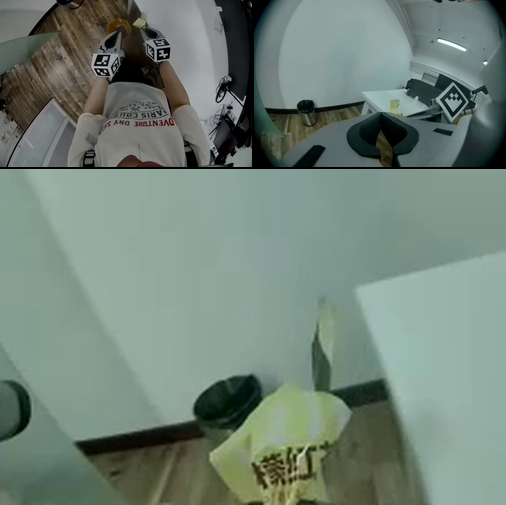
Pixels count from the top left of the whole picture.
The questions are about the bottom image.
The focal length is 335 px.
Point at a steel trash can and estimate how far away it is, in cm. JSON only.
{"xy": [231, 401], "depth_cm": 121.6}
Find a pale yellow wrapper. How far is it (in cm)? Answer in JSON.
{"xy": [281, 439], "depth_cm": 11.3}
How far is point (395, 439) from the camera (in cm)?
112.5
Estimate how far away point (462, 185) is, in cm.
90.1
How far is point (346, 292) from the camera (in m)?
1.094
